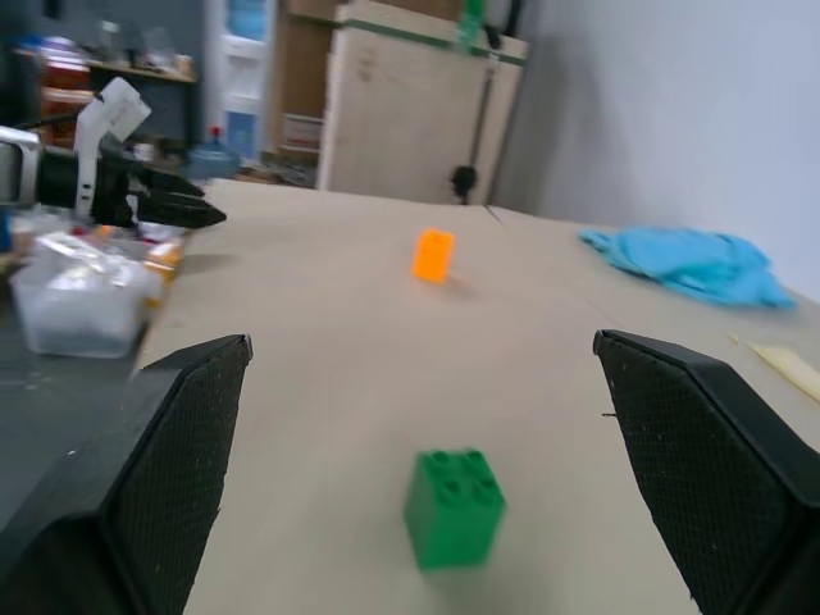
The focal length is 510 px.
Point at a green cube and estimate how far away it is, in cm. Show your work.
Location: (454, 509)
Opposite edges: (453, 453), (457, 566)
Span in the image = √((457 - 453)² + (566 - 453)²) = 113 px
Actual span ≈ 4.7 cm
Depth = focal length · actual span / span in the image = 510 · 4.7 / 113 = 21.2 cm
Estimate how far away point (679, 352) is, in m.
0.082
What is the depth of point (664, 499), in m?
0.079
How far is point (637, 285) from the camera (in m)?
0.615
